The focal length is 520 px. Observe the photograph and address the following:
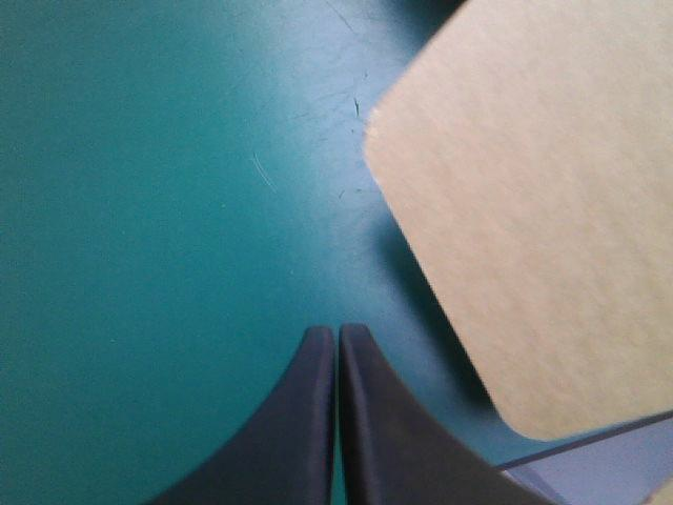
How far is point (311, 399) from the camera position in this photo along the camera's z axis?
0.09 metres

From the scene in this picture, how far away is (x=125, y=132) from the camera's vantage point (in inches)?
8.97

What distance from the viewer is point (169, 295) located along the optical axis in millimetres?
218

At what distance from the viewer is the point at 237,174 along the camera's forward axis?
0.22m

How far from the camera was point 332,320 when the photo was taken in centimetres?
21.4

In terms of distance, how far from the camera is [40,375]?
0.22 meters

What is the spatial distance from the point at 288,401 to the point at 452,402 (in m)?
0.14

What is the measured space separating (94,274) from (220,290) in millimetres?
54

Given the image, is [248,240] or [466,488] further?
[248,240]

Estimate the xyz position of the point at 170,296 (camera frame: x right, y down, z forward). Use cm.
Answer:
(-6.7, 2.9, 21.8)

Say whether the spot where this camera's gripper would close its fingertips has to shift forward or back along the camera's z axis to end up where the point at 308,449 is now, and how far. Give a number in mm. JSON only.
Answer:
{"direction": "back", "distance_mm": 50}

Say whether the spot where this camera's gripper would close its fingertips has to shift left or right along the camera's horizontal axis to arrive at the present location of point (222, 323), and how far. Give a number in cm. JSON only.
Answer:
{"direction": "left", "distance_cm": 4.7}

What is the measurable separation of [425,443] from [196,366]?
0.525 feet

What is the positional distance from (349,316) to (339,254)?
0.03m

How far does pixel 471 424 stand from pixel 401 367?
34mm

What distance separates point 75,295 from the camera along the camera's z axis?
220 millimetres

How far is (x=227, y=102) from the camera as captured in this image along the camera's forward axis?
0.746ft

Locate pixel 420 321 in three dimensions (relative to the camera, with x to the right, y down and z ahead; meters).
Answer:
(0.036, 0.039, 0.212)

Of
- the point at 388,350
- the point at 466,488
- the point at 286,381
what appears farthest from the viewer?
the point at 388,350

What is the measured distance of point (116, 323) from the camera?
218 mm

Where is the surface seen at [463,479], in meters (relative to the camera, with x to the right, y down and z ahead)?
(0.016, 0.030, 0.062)

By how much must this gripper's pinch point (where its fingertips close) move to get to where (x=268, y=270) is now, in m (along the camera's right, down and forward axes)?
(-0.028, -0.013, 0.097)

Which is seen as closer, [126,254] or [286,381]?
[286,381]

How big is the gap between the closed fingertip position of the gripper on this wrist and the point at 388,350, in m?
0.10

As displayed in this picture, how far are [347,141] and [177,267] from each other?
90 mm

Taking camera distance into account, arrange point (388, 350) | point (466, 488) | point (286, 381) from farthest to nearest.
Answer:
point (388, 350) > point (286, 381) > point (466, 488)
